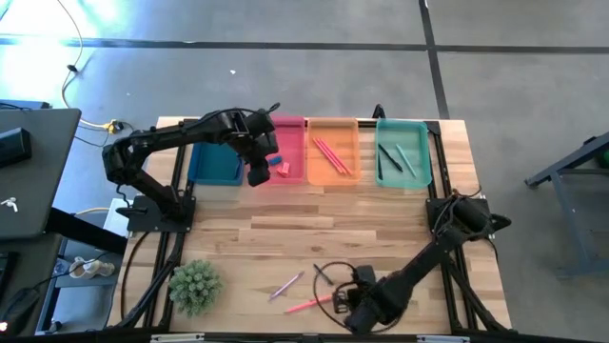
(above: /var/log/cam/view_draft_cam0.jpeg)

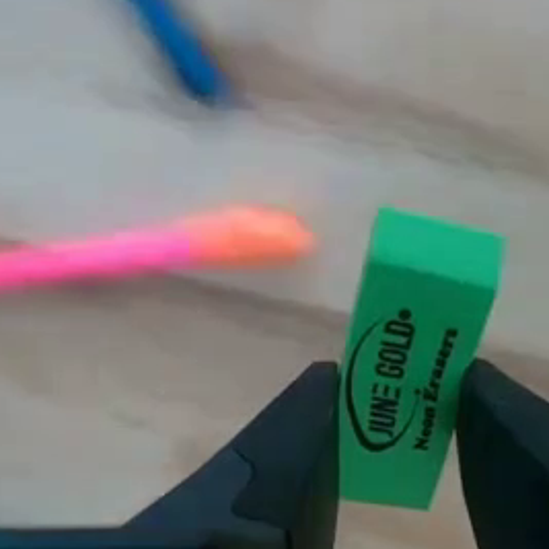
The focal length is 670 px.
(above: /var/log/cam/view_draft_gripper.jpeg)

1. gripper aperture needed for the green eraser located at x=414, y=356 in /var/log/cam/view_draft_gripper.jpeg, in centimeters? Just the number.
1.7
